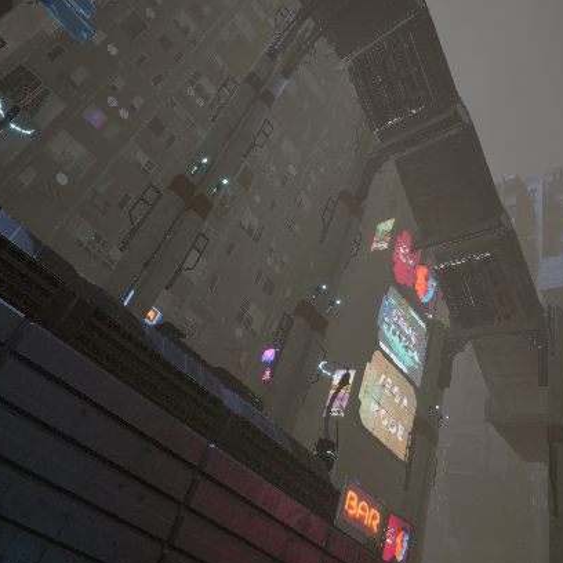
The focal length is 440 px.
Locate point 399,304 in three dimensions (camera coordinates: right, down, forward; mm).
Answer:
(10645, 2118, 42523)

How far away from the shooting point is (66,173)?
22.2 metres

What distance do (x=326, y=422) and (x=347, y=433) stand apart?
14.7 m

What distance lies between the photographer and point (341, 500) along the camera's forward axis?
31.4 meters

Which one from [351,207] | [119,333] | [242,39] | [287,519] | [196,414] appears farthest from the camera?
[242,39]

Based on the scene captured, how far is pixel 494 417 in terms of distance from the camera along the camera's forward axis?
3473 cm

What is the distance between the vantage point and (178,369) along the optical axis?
1275 centimetres

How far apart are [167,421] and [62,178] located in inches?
641

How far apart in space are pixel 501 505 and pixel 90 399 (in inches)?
2169

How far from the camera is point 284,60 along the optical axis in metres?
27.2

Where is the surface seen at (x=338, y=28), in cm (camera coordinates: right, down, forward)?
(340, -1578, 2826)

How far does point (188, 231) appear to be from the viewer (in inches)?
739

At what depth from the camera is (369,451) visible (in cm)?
3492

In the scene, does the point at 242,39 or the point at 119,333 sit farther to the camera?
the point at 242,39

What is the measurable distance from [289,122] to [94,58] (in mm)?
20321

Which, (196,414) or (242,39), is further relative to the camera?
(242,39)

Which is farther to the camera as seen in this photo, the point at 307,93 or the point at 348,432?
the point at 307,93

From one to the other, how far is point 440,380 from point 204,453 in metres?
23.8

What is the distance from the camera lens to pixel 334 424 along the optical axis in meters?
34.4

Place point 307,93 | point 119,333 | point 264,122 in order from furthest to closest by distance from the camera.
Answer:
point 307,93 → point 264,122 → point 119,333

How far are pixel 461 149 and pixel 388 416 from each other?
2114 centimetres

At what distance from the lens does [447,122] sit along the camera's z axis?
28879mm

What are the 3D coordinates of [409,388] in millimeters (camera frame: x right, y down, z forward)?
(11016, 9469, 40664)
